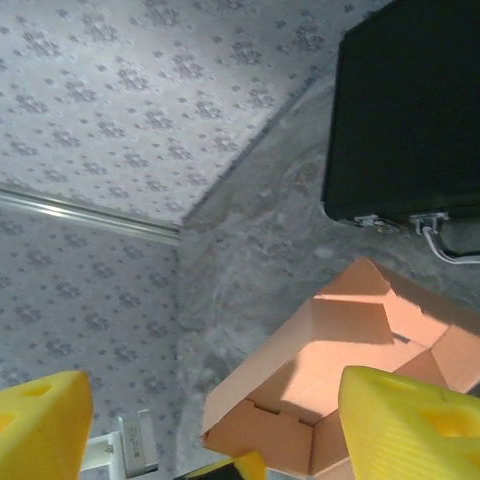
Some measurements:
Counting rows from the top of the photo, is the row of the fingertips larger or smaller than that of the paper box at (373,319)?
larger
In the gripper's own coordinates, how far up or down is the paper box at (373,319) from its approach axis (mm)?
66 mm down
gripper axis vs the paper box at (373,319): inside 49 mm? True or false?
false
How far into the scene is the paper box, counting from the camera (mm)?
about 227 mm
